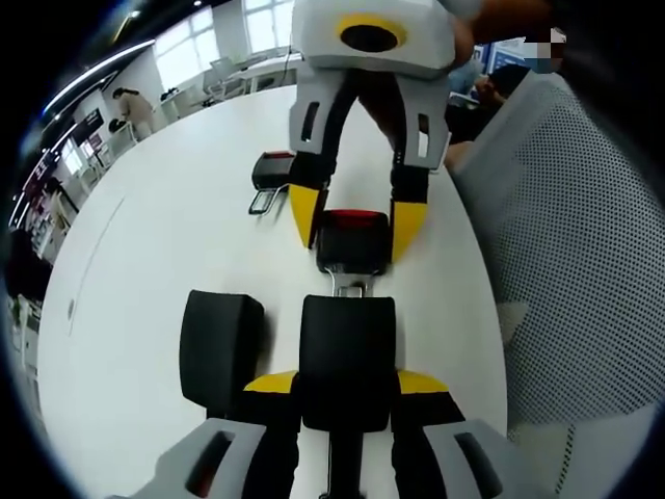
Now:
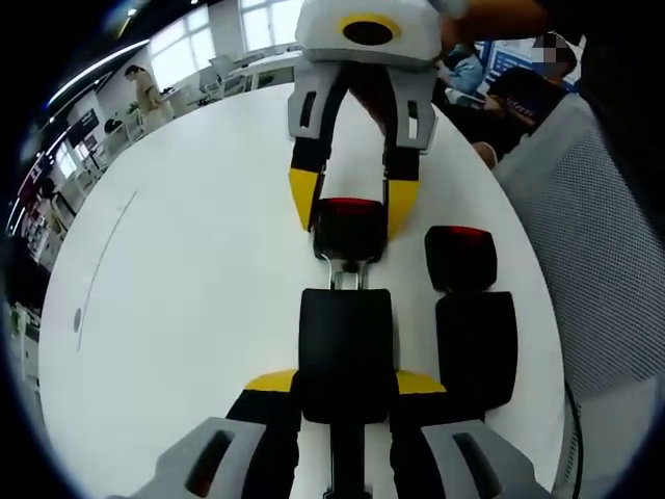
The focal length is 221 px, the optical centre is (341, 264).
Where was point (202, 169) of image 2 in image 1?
[171, 176]
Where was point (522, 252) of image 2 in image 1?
[465, 251]
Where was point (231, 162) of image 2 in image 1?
[193, 169]
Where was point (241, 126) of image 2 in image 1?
[212, 133]
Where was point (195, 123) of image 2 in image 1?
[181, 129]
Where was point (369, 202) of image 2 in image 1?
moved
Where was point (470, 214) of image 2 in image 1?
hidden
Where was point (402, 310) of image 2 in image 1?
[290, 307]
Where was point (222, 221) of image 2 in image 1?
[173, 223]
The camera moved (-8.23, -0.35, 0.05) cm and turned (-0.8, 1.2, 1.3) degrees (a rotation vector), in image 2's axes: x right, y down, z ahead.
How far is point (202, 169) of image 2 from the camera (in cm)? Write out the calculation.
Match in image 1: (171, 176)
Lens distortion: too large to triangulate
Depth ≈ 24.5 cm
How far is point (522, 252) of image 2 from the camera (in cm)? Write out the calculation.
Match in image 1: (465, 251)
Lens distortion: too large to triangulate
Depth ≈ 17.2 cm
